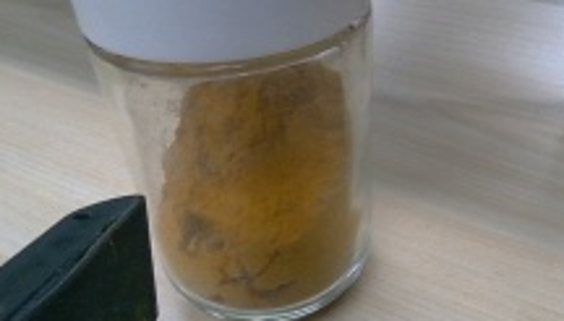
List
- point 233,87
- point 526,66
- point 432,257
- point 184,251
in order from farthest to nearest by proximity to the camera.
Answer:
point 526,66, point 432,257, point 184,251, point 233,87

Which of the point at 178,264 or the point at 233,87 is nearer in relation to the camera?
the point at 233,87

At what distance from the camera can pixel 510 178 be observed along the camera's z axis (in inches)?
7.06

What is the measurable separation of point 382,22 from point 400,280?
166 millimetres

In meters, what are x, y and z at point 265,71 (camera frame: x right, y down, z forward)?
(-0.003, -0.015, 0.100)

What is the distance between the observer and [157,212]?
0.417ft

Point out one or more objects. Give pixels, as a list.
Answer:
- glass (259, 194)

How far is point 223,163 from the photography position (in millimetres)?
110

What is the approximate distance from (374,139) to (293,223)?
0.090m

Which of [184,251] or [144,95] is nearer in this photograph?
[144,95]

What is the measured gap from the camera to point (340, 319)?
0.144m

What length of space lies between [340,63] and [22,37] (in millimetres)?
251

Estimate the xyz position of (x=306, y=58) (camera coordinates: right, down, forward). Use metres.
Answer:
(0.005, -0.018, 0.101)

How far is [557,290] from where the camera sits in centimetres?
14.2

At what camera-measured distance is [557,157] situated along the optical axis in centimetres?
18.5

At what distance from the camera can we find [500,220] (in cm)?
16.5

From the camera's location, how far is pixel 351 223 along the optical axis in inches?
5.28

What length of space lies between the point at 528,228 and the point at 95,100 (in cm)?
18.1
